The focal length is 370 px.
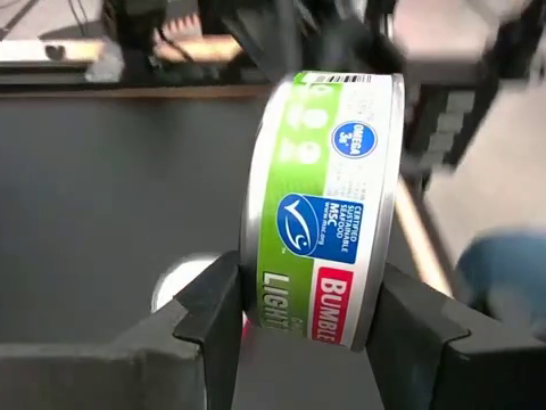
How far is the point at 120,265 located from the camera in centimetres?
37.8

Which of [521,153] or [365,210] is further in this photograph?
[521,153]

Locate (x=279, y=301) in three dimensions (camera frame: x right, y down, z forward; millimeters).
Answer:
(2, 24, 93)

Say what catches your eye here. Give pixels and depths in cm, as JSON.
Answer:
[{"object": "green-white tin", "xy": [325, 205], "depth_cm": 8.2}]

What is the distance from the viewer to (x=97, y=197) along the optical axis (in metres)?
0.439

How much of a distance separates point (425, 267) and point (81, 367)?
40.4 centimetres

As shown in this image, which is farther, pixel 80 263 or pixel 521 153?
pixel 521 153

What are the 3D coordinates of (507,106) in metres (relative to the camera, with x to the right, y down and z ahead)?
(1.298, -0.544, 2.071)

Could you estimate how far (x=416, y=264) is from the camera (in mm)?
393

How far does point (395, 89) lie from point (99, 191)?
433mm

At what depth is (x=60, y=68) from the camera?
61.6 centimetres

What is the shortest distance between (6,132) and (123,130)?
17.0cm

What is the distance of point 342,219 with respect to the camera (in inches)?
3.22

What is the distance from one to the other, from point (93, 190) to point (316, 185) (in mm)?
433

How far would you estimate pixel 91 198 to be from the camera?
43.9 cm

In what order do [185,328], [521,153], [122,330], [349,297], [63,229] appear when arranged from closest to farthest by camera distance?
[185,328], [349,297], [122,330], [63,229], [521,153]

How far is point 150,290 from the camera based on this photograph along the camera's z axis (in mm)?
360

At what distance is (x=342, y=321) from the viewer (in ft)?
0.296
